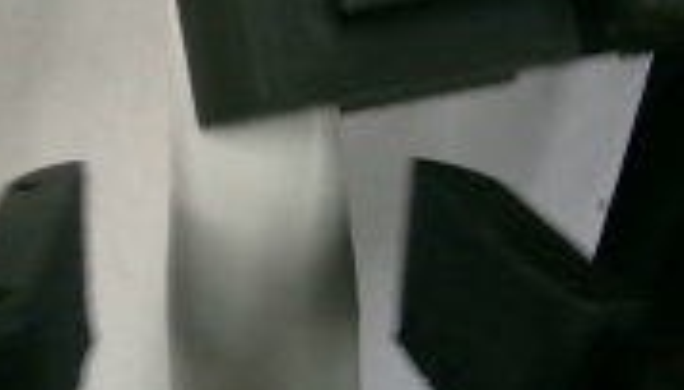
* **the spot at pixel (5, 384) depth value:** 7 cm.
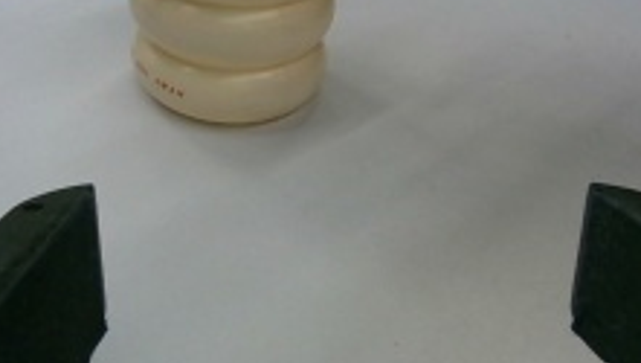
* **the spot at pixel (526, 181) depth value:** 32 cm.
